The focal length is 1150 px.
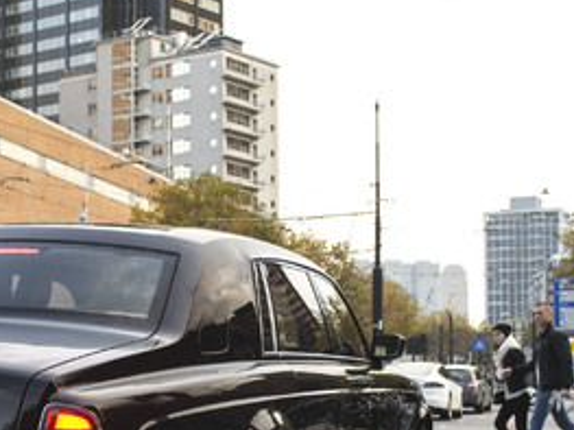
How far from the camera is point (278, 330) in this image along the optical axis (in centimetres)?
483

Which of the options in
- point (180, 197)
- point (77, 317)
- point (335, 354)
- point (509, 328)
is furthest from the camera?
point (180, 197)

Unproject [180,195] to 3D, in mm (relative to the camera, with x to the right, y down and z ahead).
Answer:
(-4743, -875, 51079)

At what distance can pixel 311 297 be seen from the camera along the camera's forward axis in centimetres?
562

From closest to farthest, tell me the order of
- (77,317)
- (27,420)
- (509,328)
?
(27,420) < (77,317) < (509,328)

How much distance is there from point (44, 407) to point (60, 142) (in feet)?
187

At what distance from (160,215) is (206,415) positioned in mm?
47906

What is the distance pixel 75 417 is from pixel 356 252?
52.9 m

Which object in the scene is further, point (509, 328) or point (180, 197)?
point (180, 197)

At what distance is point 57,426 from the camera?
329cm

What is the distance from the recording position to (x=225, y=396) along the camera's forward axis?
3.93 m

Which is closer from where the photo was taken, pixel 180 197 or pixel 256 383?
pixel 256 383

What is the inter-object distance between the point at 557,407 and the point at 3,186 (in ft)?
139

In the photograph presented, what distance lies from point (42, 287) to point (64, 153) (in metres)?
56.4

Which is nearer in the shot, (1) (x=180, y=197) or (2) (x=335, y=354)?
(2) (x=335, y=354)

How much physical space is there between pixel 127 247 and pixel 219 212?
45.6m

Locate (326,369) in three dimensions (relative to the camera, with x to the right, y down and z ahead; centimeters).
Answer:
(17, 69, 516)

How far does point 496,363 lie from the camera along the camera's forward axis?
46.2 feet

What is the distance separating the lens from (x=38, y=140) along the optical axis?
56450 millimetres

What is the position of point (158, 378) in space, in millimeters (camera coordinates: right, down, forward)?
(-418, 532, 3712)

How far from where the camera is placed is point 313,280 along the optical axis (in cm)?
584

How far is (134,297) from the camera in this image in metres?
4.15

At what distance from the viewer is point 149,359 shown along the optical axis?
3.75 metres
